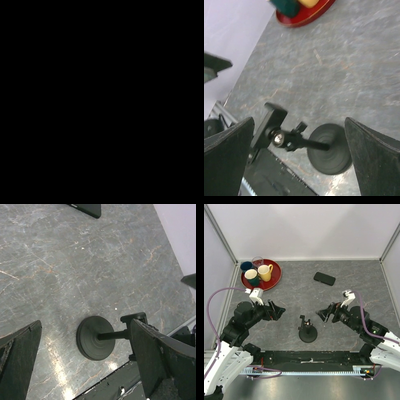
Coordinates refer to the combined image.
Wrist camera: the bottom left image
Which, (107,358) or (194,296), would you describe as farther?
(194,296)

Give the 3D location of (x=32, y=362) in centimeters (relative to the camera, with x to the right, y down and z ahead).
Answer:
(-5.1, 4.7, 12.2)

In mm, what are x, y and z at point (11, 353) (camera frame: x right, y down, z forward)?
(-49, 29, 87)

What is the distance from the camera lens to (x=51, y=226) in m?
0.428

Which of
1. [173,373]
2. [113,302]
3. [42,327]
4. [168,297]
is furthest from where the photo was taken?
[168,297]

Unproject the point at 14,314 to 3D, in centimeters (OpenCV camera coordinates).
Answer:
(-17.5, 2.7, 32.2)

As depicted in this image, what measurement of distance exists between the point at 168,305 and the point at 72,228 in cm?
44.4

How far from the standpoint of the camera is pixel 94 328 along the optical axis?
1.319ft

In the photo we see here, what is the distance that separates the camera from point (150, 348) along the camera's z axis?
0.340ft

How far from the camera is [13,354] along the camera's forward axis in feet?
0.295

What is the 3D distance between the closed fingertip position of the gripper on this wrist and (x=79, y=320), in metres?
0.259

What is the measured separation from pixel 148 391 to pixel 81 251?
1.372 feet

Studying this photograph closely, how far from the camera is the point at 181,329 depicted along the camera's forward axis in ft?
2.053

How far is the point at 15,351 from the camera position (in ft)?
0.301

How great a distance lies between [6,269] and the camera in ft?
1.101

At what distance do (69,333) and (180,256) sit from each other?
66.5 cm

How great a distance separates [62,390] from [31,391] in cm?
6.6

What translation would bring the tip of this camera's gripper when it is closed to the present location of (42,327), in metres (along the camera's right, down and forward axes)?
(-0.112, 0.039, 0.199)

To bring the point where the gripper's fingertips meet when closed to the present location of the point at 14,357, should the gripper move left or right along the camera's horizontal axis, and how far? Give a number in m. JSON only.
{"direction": "left", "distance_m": 0.038}

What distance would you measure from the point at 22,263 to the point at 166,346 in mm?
363

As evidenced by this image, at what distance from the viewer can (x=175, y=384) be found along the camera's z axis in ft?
0.250

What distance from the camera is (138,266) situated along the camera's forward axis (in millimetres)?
591

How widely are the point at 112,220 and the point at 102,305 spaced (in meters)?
0.331

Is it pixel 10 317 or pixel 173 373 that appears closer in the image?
pixel 173 373

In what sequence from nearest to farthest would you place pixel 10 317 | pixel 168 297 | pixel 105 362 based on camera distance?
1. pixel 10 317
2. pixel 105 362
3. pixel 168 297

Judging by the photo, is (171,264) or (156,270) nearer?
(156,270)

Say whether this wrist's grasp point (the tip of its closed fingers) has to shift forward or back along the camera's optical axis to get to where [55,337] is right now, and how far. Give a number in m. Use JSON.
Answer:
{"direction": "forward", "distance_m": 0.209}
